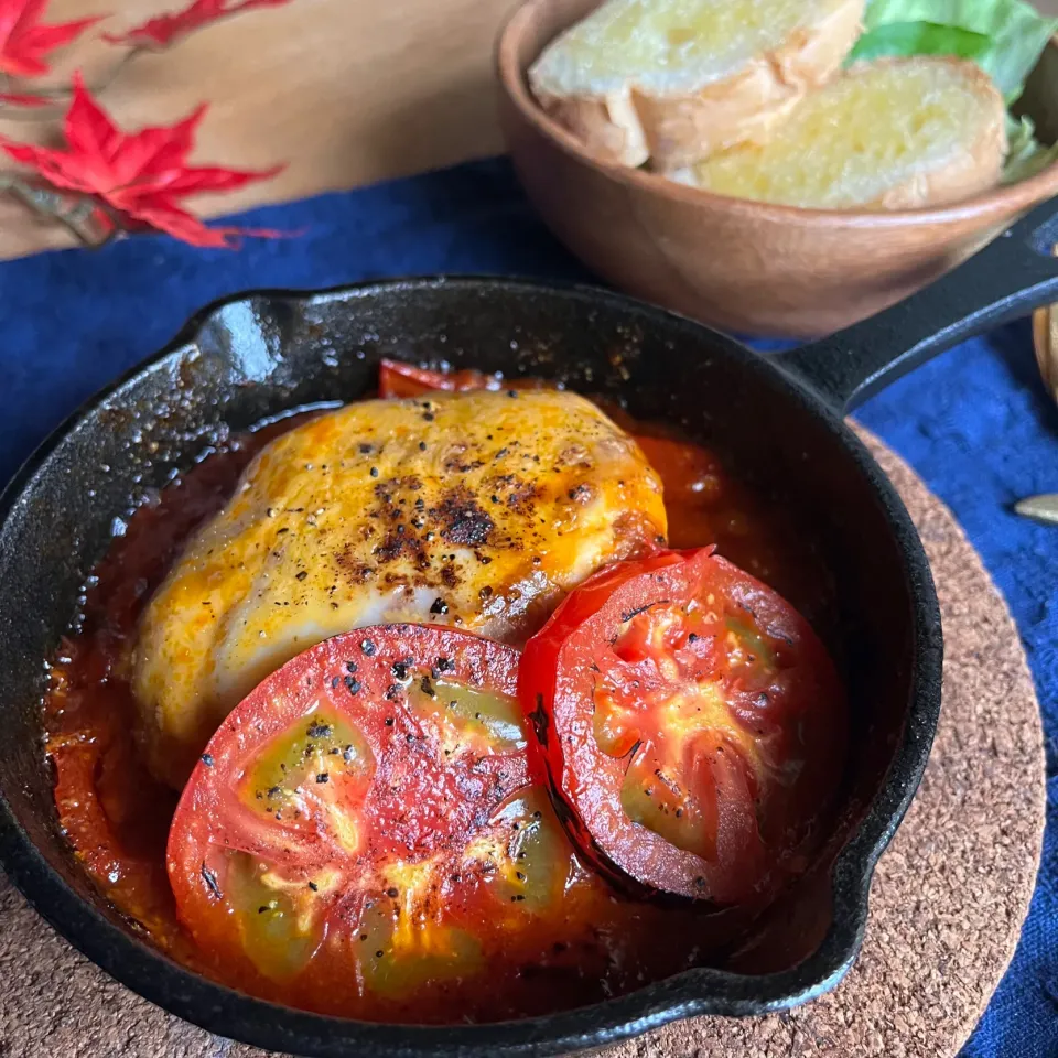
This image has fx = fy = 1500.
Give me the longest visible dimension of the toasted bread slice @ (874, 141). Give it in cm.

around 7.2cm

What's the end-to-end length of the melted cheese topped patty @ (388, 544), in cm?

Best guess, 9.3cm.

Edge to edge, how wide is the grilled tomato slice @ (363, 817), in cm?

Best guess: 6.6cm.

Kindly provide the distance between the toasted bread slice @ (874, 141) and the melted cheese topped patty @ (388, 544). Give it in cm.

Roughly 15.1cm.

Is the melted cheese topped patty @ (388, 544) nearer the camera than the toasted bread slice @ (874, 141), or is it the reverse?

It's the melted cheese topped patty.

